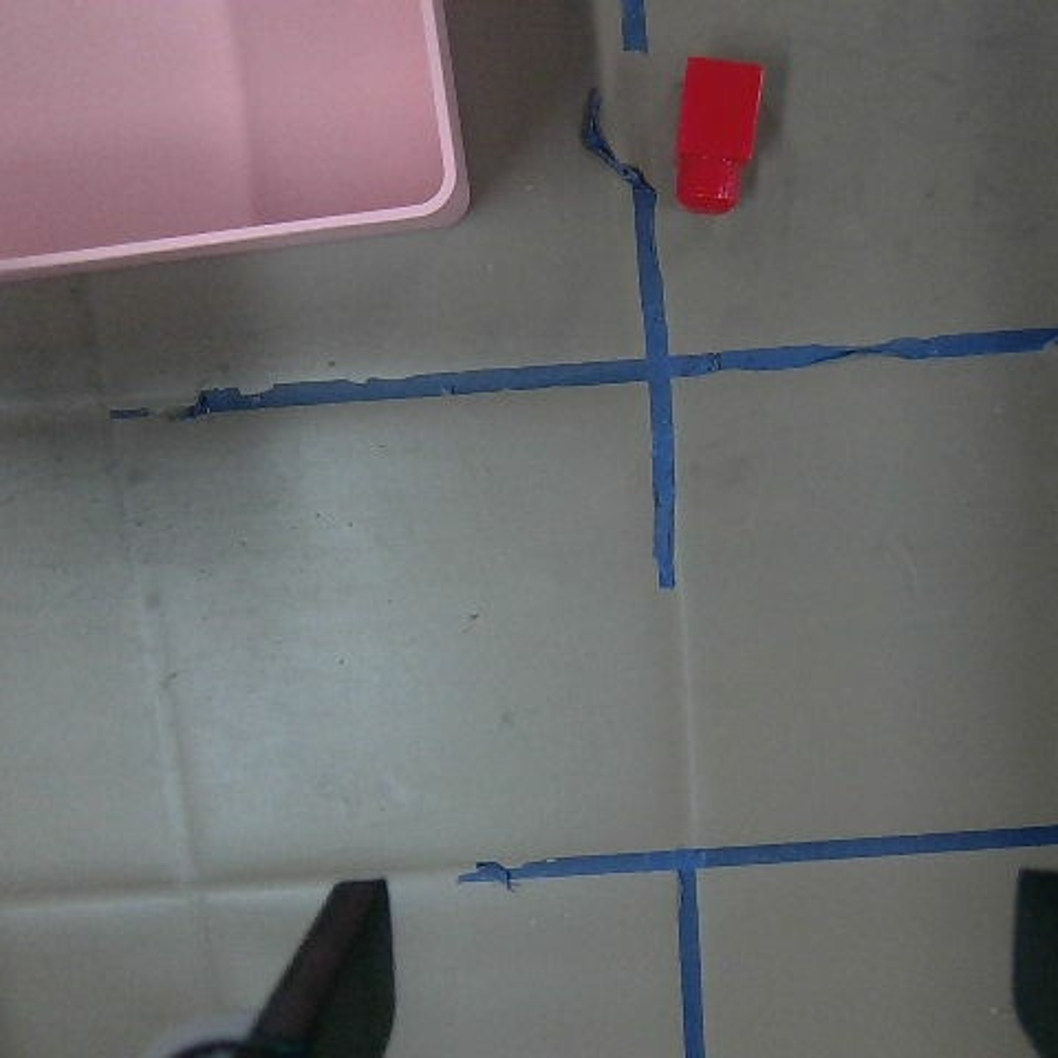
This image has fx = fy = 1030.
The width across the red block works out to 3.1 cm.
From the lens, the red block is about 41.4 cm away.
